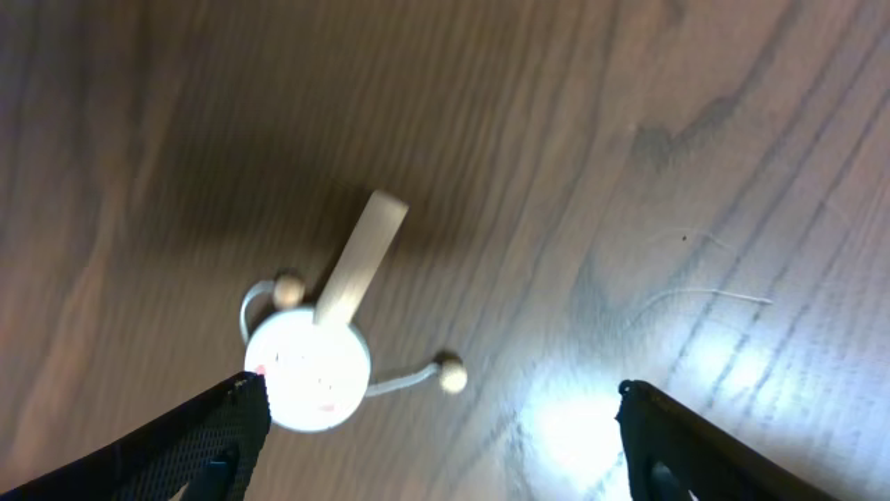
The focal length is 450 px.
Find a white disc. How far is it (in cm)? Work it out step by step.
Pixel: (310, 356)
Endpoints: (280, 312), (341, 422)
Apparent size = sqrt((341 - 280)^2 + (422 - 312)^2) = 126 px
Actual size ≈ 5.3 cm
Distance = focal length * actual size / apparent size = 450 * 5.3 / 126 = 18.9 cm
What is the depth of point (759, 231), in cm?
18.4
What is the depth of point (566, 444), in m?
0.192
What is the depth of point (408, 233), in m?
0.187
